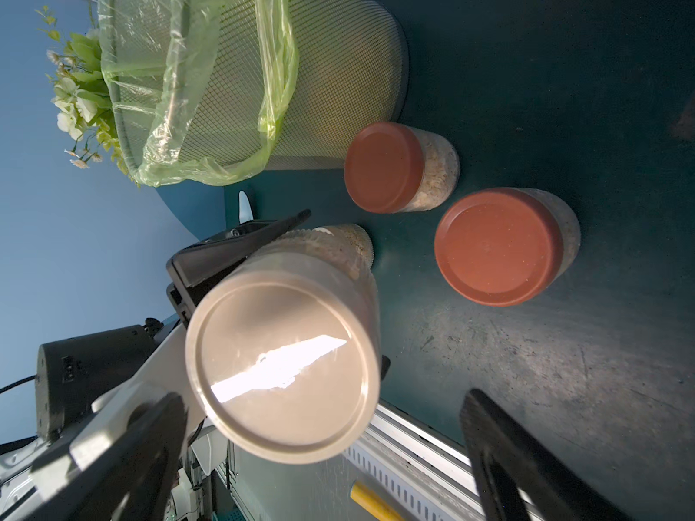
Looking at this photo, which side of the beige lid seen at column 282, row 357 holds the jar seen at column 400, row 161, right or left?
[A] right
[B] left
A
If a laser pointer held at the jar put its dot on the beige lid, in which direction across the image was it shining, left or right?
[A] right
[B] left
B
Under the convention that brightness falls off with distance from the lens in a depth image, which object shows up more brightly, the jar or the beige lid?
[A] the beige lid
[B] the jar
A
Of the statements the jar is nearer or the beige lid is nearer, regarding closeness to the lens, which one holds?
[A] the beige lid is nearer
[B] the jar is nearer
A
